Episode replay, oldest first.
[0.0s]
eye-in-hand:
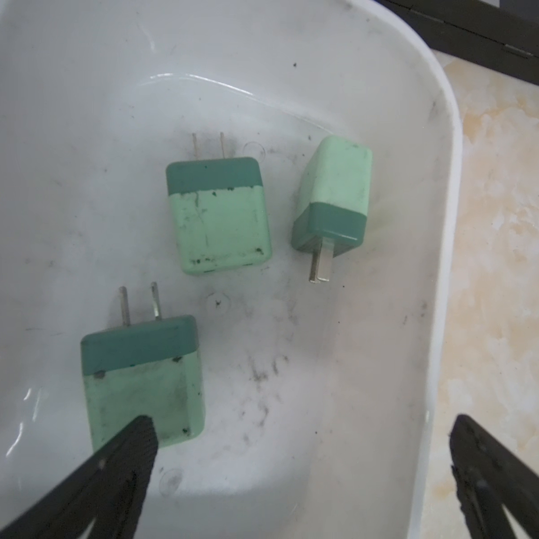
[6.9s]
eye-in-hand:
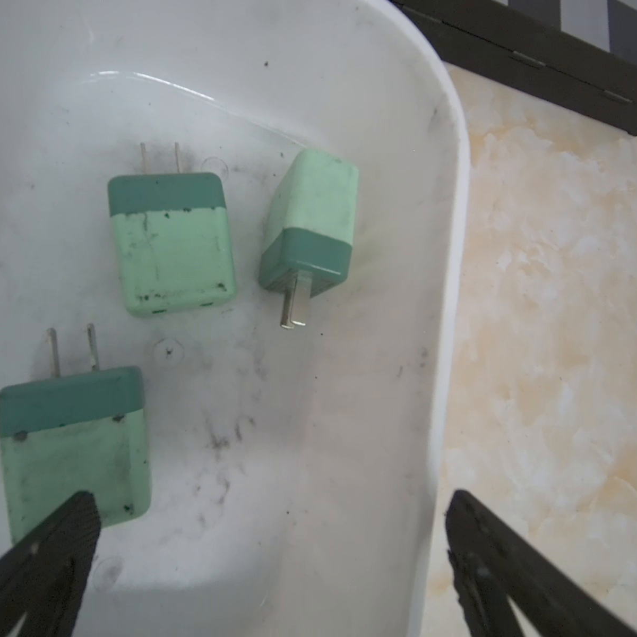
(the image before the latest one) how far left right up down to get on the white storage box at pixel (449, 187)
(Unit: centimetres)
Right: 5.6 cm, up: 6.0 cm.

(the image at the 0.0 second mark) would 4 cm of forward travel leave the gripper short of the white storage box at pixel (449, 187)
Yes.

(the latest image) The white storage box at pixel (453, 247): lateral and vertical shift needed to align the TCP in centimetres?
Right: 5.6 cm, up: 5.4 cm.

